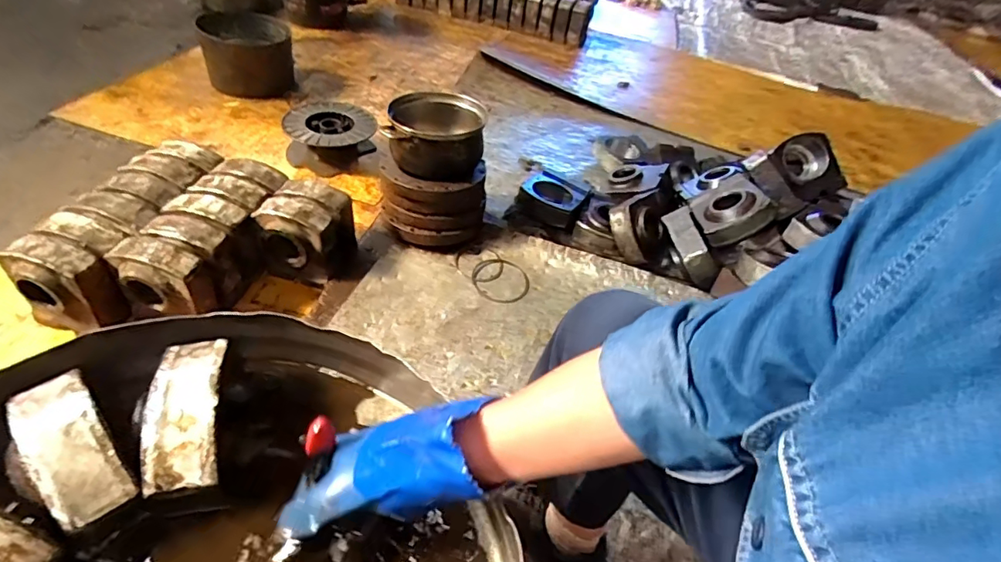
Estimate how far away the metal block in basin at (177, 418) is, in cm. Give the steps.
Edges: (185, 343), (175, 491)
Real size ≈ 14.5 cm
Size in the image = √((185 − 175)² + (491 − 343)²) = 148 px
Focal length ≈ 520 px
Depth = focal length × real size ÷ size in the image = 520 × 14.5 ÷ 148 = 50.9 cm
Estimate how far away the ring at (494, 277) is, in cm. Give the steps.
Edges: (470, 280), (530, 280)
Real size ≈ 14.2 cm
Size in the image = 530 − 470 = 60 px
Depth = focal length × real size ÷ size in the image = 520 × 14.2 ÷ 60 = 123.1 cm
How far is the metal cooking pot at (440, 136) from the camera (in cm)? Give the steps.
Edges: (380, 131), (483, 131)
Real size ≈ 23.9 cm
Size in the image = 483 − 380 = 103 px
Depth = focal length × real size ÷ size in the image = 520 × 23.9 ÷ 103 = 120.7 cm
